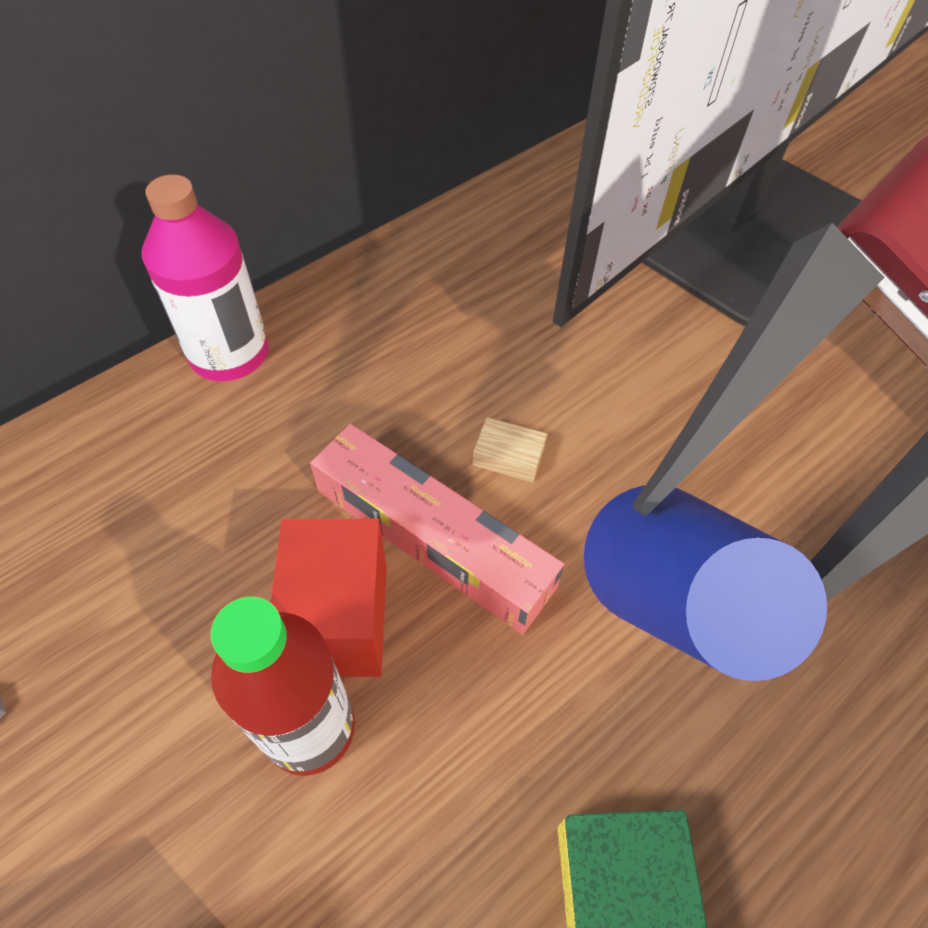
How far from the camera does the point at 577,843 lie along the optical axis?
1.350 feet

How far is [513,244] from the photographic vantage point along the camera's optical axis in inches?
28.28

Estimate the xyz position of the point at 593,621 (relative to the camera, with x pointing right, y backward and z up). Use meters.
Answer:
(0.089, -0.519, -0.108)

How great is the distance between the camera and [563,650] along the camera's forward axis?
50.8cm

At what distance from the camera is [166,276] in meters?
0.53

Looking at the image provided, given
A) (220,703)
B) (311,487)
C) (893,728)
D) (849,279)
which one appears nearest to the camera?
(849,279)

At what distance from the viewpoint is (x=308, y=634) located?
1.214ft

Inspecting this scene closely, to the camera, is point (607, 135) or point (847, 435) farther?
point (847, 435)

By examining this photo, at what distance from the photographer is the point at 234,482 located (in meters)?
0.57

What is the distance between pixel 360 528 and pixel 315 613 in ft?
0.20

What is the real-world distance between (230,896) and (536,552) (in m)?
0.27

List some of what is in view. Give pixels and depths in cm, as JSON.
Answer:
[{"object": "box", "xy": [438, 527], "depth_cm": 50.9}]

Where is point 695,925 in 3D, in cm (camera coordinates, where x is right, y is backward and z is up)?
(12.0, -39.2, -23.9)

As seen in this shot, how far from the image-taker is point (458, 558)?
0.50 meters

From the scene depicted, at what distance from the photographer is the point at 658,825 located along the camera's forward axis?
0.42 meters

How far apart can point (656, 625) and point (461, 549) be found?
0.24 metres

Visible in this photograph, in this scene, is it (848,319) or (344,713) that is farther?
(848,319)

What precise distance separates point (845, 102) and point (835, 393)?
16.95 inches
